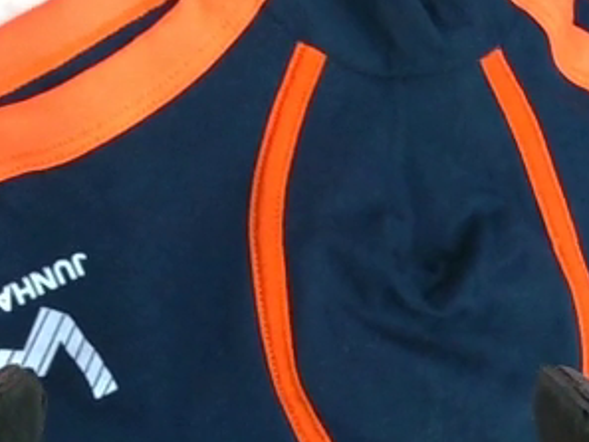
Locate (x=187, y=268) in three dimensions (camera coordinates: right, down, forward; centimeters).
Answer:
(-3.0, 1.4, 24.2)

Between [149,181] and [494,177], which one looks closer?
[149,181]

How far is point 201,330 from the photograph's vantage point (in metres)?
0.240

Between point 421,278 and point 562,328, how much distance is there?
55 millimetres

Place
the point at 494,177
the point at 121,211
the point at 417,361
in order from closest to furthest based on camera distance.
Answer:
the point at 121,211, the point at 417,361, the point at 494,177

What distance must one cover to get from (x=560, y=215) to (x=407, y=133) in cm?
6.2

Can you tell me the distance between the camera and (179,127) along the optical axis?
0.809 ft

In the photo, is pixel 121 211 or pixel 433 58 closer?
pixel 121 211

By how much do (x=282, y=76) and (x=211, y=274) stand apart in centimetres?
6.3

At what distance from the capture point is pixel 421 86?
0.272m

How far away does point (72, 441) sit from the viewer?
219mm

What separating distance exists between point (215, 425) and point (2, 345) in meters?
0.061

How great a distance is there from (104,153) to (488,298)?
12.7 centimetres

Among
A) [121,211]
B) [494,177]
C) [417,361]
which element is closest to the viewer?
[121,211]

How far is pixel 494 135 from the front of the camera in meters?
0.281

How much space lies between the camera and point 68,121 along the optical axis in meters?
0.237

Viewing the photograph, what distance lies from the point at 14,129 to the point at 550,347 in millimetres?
180

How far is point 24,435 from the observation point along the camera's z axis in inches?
5.35

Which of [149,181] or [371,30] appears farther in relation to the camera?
[371,30]

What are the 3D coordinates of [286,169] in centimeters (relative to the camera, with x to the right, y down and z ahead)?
(-0.2, -1.5, 25.4)

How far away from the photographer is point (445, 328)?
0.878 feet

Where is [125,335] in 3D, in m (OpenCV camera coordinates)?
(-0.046, 0.032, 0.232)

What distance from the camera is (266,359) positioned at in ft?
0.804
